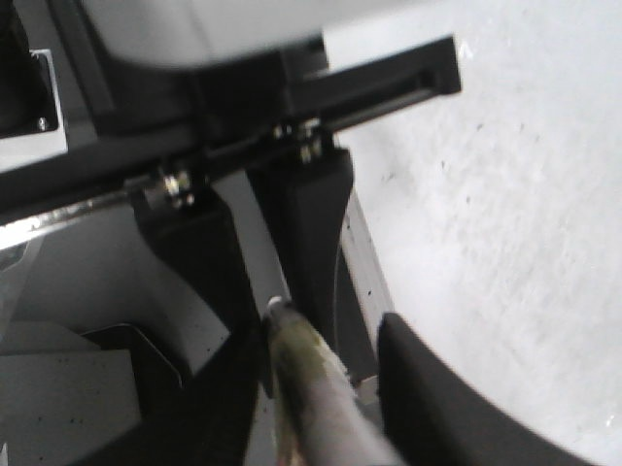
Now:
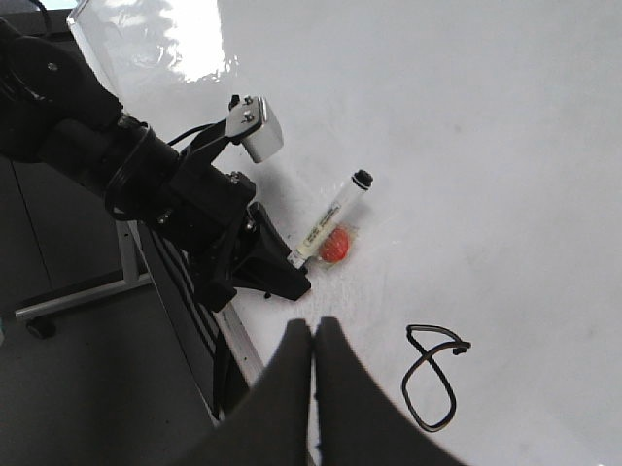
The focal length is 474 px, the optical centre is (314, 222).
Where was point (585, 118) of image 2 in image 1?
out of view
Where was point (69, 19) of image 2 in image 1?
out of view
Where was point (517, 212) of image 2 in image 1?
out of view
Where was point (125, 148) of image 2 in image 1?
moved
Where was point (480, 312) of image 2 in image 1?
out of view
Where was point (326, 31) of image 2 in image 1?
out of view
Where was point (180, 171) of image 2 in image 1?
moved
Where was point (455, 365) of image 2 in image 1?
out of view
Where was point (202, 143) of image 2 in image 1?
moved
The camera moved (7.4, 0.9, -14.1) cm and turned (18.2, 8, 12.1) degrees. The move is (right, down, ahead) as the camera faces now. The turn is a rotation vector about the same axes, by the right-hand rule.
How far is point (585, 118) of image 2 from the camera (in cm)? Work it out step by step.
In image 1: out of view, so can't triangulate
Depth ≈ 31.0 cm
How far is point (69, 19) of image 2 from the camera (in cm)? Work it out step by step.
In image 1: out of view, so can't triangulate
Depth ≈ 71.8 cm
